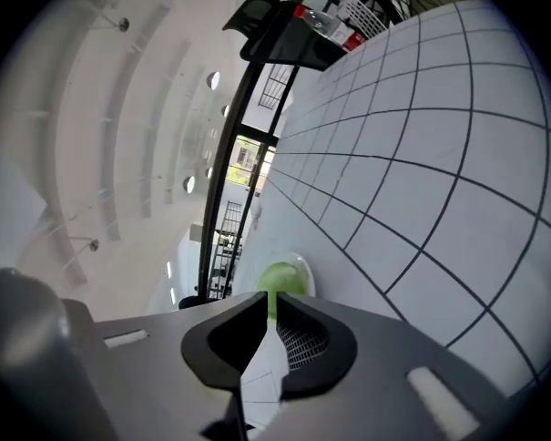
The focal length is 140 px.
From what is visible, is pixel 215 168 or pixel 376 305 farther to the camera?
pixel 215 168

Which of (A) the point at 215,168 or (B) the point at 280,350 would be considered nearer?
(B) the point at 280,350

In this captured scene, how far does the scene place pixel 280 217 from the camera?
1.232 feet

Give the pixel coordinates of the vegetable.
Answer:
(277, 281)

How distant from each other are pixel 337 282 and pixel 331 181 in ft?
0.48

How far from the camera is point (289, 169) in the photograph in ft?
1.29

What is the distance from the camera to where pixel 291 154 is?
1.313ft

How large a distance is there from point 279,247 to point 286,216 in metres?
0.08

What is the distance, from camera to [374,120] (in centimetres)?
13.5

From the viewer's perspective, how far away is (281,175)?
44.7 cm

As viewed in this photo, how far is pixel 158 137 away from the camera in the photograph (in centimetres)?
278.9

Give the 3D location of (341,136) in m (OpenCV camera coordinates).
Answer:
(0.109, -0.141, 0.198)

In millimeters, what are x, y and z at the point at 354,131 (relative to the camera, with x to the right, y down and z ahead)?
(118, -132, 169)

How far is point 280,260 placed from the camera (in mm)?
316

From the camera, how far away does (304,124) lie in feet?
1.16

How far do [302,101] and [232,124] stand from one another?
14.52 inches

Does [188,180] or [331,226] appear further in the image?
[188,180]

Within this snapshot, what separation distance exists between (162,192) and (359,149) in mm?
5505
